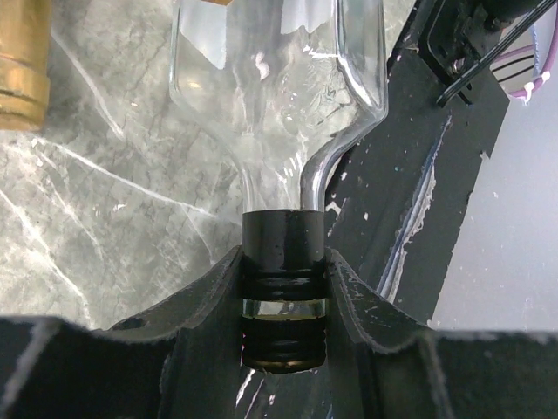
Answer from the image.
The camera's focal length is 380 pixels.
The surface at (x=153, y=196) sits 17.4 cm from the camera.
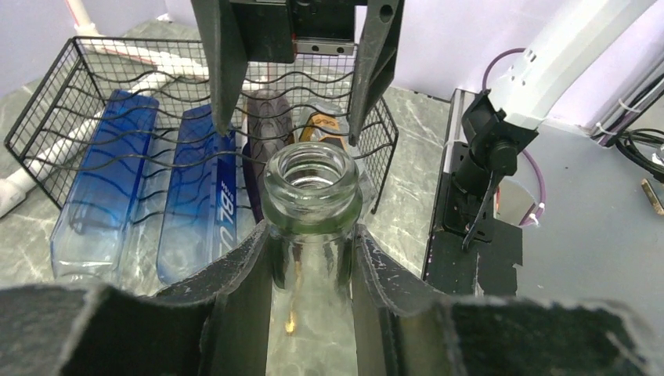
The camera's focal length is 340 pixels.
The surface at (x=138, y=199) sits 38.8 cm from the camera.
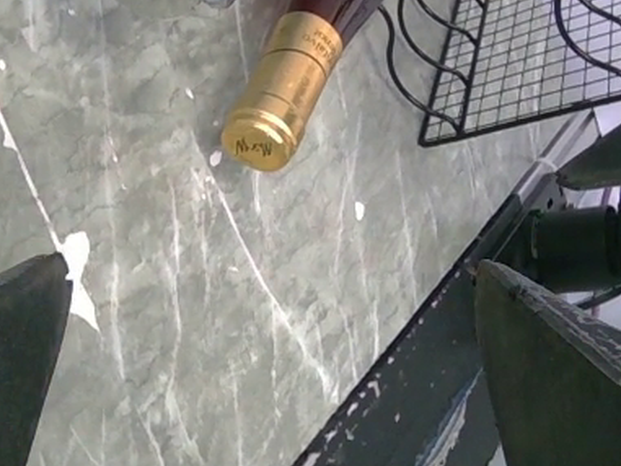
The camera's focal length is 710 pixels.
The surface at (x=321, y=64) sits 27.6 cm from the camera.
